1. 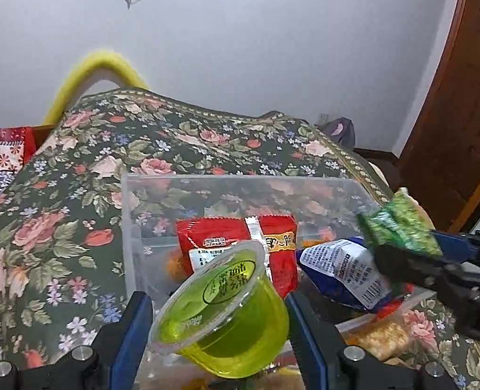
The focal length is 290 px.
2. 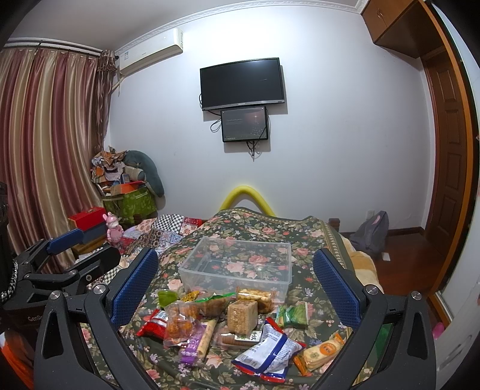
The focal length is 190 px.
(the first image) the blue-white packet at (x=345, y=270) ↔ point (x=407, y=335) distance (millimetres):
87
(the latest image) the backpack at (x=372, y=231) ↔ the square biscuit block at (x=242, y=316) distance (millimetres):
1474
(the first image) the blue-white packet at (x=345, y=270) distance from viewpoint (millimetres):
216
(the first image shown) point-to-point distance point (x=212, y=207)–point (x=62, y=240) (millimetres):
152
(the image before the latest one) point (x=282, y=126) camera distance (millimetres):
640
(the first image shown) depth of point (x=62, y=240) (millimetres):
238
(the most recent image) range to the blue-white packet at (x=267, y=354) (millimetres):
200
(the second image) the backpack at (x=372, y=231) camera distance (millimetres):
1210
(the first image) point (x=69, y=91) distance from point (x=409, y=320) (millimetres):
1456
